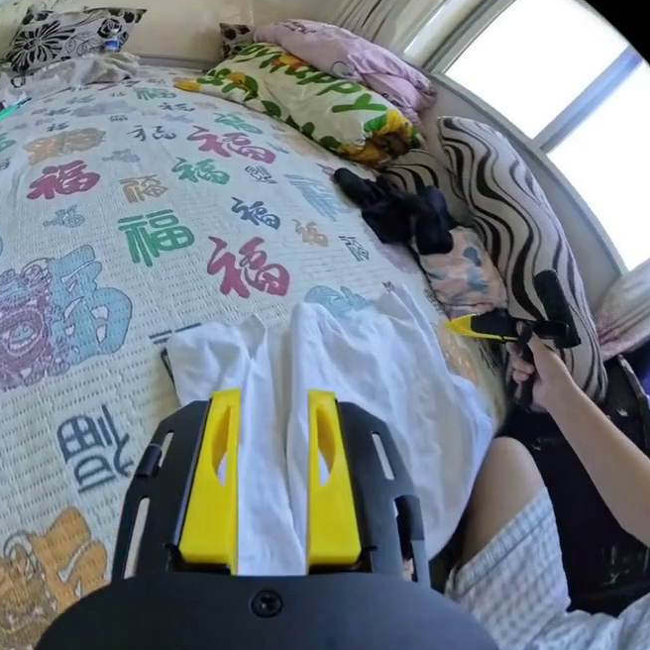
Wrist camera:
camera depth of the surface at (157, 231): 0.323 m
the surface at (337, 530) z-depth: 0.058 m
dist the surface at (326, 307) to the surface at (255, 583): 0.371 m
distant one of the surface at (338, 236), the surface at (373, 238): The surface at (373, 238)
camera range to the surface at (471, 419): 0.417 m
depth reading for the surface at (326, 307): 0.401 m
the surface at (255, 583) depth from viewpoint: 0.038 m
